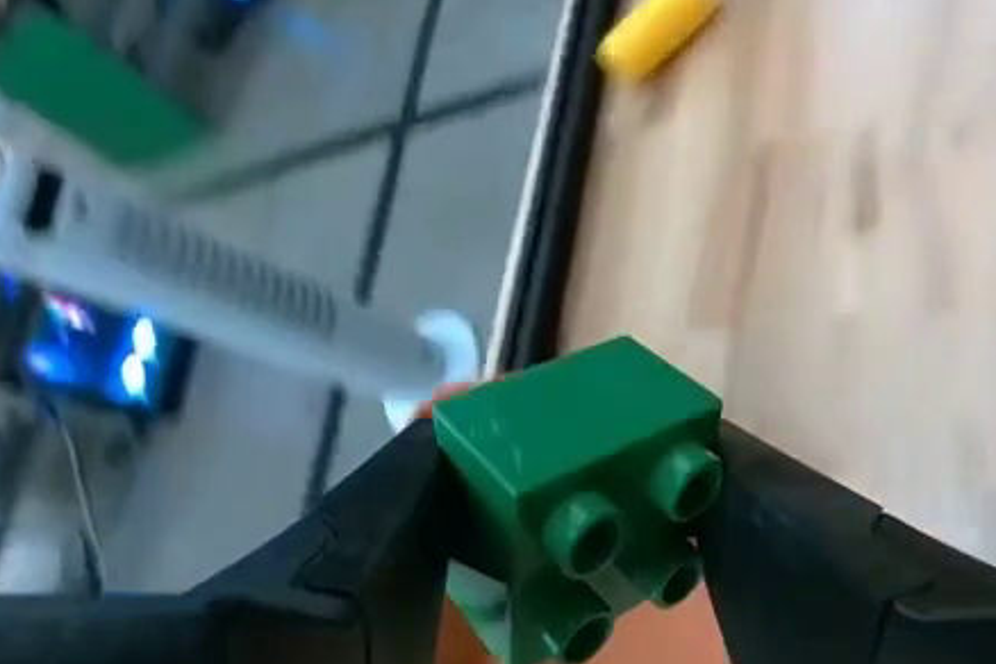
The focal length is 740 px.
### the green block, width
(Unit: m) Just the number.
0.030

